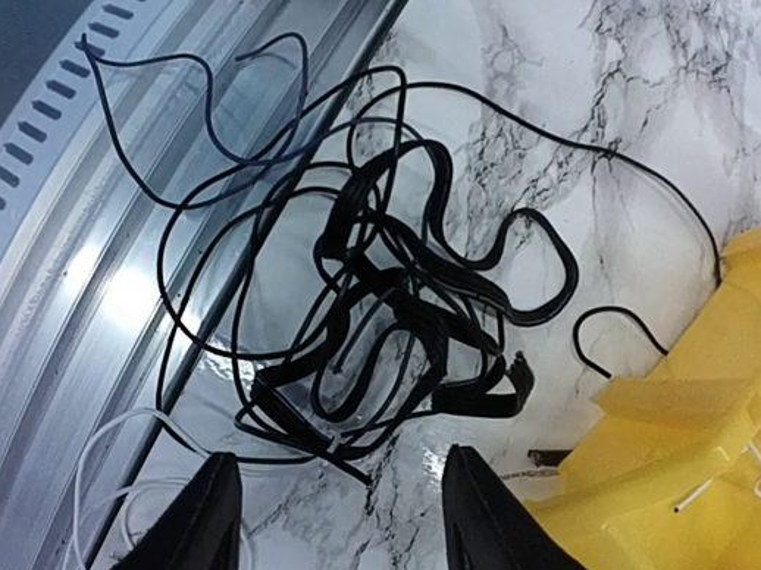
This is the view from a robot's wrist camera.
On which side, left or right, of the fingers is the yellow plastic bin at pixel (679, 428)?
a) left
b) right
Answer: b
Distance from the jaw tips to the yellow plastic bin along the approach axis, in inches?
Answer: 0.4 in
